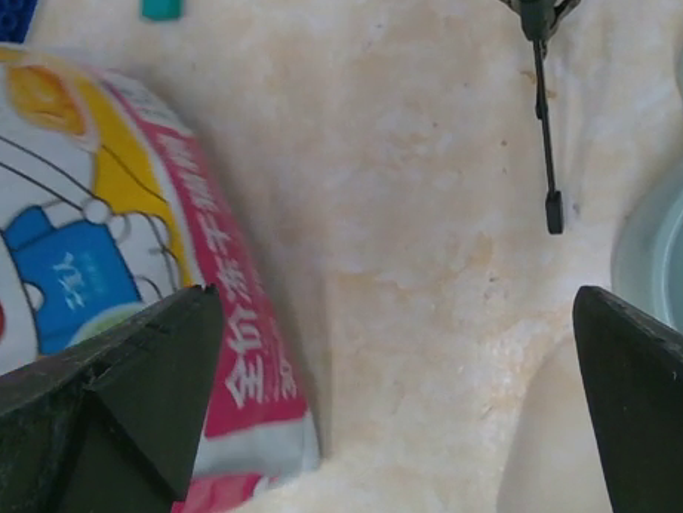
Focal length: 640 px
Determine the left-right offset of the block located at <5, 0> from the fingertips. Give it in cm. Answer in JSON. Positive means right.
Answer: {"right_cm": -27.6}
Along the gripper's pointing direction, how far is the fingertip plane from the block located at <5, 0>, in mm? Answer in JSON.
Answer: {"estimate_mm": 315}
